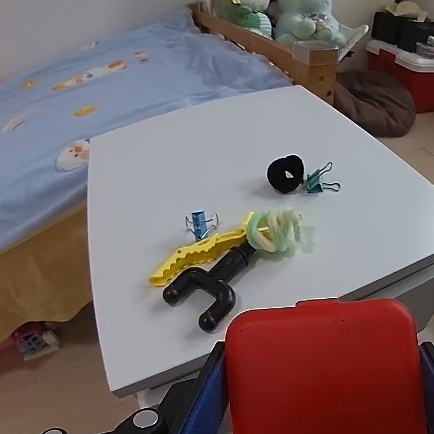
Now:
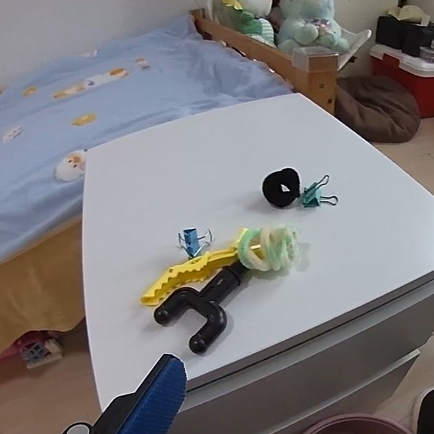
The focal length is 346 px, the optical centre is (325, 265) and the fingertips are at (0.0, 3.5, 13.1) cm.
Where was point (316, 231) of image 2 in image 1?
[320, 216]
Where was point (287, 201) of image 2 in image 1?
[292, 186]
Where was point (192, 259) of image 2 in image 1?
[200, 241]
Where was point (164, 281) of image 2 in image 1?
[172, 262]
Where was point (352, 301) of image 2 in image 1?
[358, 282]
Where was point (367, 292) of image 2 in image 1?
[371, 275]
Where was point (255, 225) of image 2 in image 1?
[261, 208]
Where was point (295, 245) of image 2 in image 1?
[301, 228]
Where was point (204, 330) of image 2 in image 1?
[214, 308]
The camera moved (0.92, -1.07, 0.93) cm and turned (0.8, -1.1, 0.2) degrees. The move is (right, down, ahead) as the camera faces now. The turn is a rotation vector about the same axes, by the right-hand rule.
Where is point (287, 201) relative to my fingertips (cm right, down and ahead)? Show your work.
In image 1: (292, 186)
Lens distortion: too large to triangulate
Depth by eye ≈ 31.2 cm
Right of the camera = (x - centre x) * depth / focal length = (287 - 325) * 31.2 / 346 = -3.4 cm
Down from the camera = (y - centre y) * depth / focal length = (201 - 265) * 31.2 / 346 = -5.8 cm
From the fingertips = (right, down, depth) - fingertips = (-3.4, -5.8, 31.2) - (0.0, 3.5, 13.1) = (-3.4, -9.3, 18.1) cm
Between the fingers? no
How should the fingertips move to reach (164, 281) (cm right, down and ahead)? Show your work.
In image 1: (172, 262)
Lens distortion: too large to triangulate
Depth by eye ≈ 23.7 cm
Right of the camera ≈ -12.0 cm
Down from the camera ≈ 1.2 cm
From the fingertips = (right, down, depth) - fingertips = (-12.0, 1.2, 23.7) - (0.0, 3.5, 13.1) = (-12.0, -2.3, 10.6) cm
Between the fingers? no
